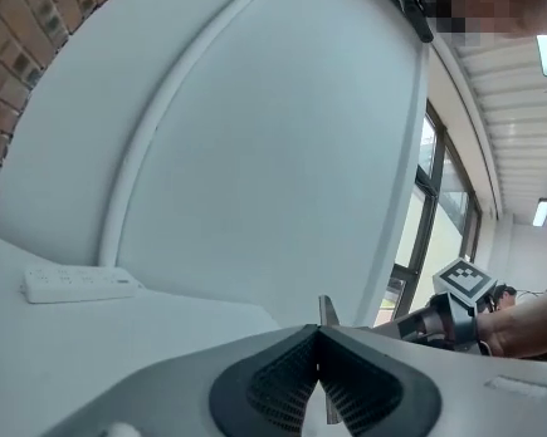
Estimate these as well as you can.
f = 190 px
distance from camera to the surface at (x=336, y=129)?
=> I'd say 61.3 cm.
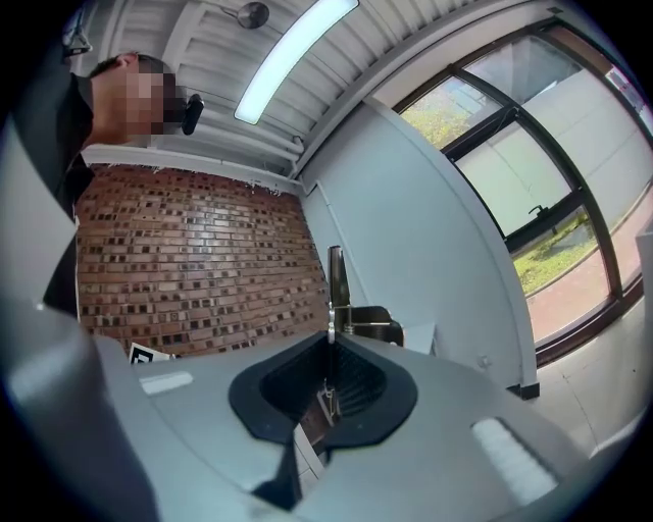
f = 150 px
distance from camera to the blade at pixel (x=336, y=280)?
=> I'd say 14.7 cm.
